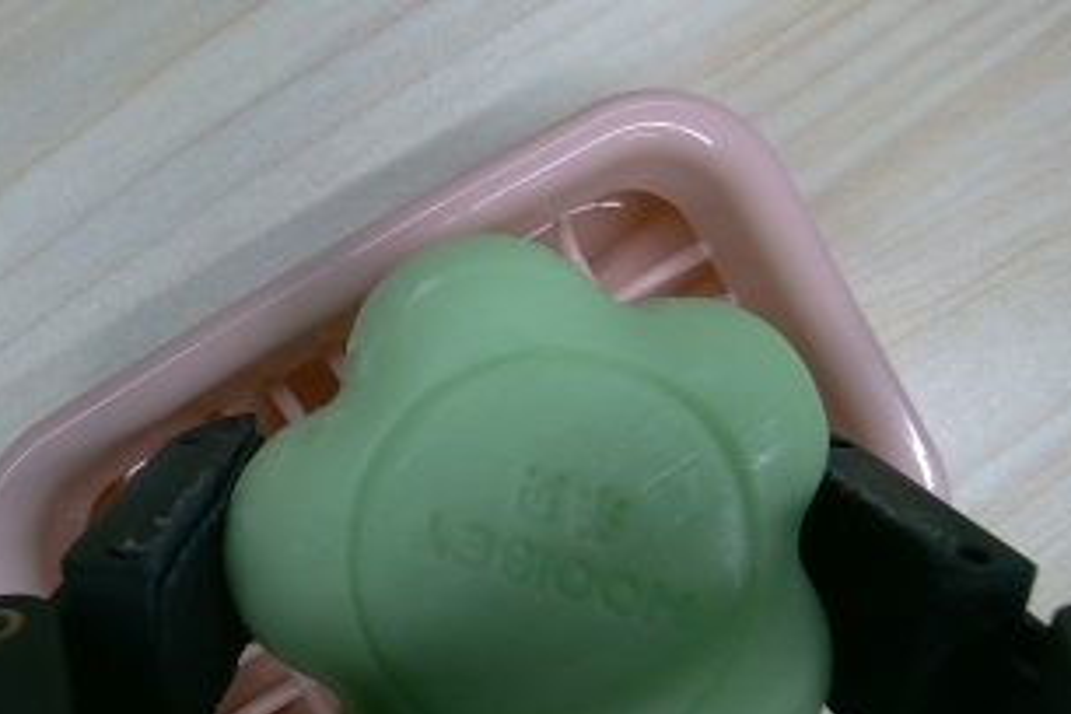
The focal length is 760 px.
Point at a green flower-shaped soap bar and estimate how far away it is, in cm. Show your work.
Location: (512, 551)
Opposite edges: (228, 543), (795, 534)
Size in the image = √((795 − 228)² + (543 − 534)²) = 567 px
True size ≈ 5.6 cm
Depth = focal length × true size ÷ size in the image = 760 × 5.6 ÷ 567 = 7.5 cm
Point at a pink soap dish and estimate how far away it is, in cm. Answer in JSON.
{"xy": [645, 187], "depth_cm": 11.2}
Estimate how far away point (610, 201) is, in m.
0.122
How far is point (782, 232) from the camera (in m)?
0.106
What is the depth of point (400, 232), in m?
0.102
